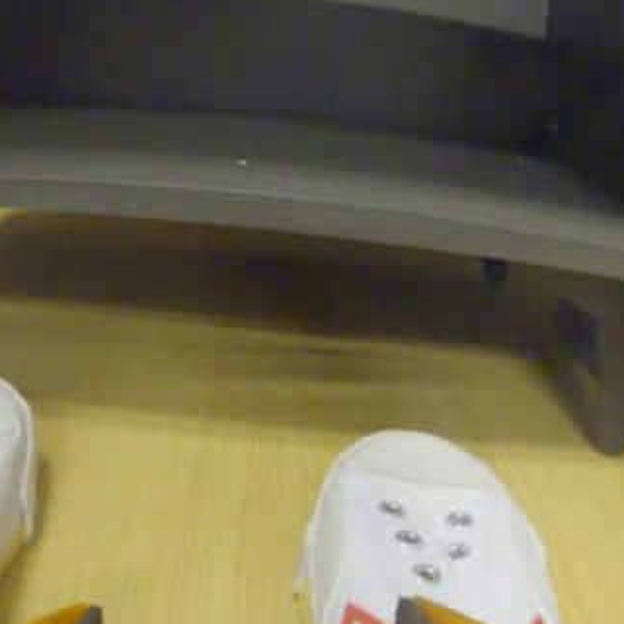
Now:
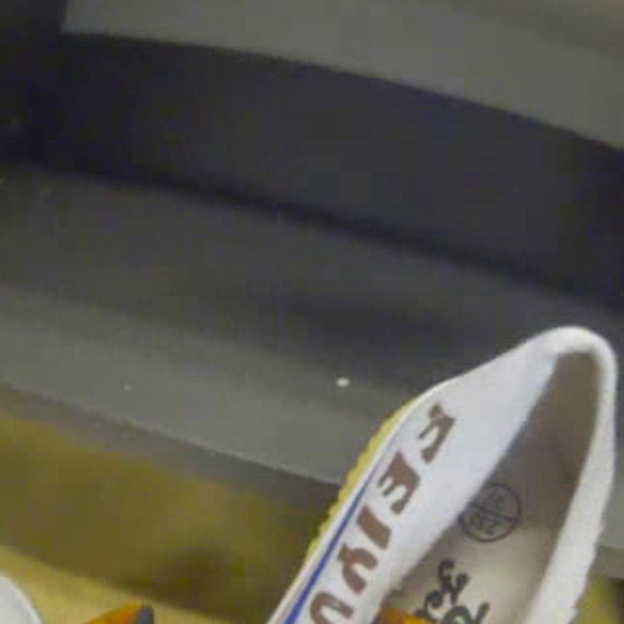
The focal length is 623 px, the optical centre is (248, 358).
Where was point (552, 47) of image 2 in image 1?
out of view
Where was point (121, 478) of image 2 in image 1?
[80, 333]
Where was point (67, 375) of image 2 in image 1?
[31, 172]
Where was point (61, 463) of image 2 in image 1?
[23, 331]
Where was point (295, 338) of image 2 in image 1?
[206, 152]
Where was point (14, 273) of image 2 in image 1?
out of view
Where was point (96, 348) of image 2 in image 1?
[50, 162]
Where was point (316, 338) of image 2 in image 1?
[223, 152]
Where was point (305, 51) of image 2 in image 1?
out of view
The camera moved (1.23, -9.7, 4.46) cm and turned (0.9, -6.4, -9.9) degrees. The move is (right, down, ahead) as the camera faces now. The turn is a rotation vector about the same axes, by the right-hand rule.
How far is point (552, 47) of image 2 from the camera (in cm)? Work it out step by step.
Same point in image 1: out of view, so can't triangulate
Estimated depth ≈ 31.2 cm
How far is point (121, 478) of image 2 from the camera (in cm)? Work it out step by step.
Same point in image 1: (80, 333)
Lens distortion: too large to triangulate
Estimated depth ≈ 32.2 cm
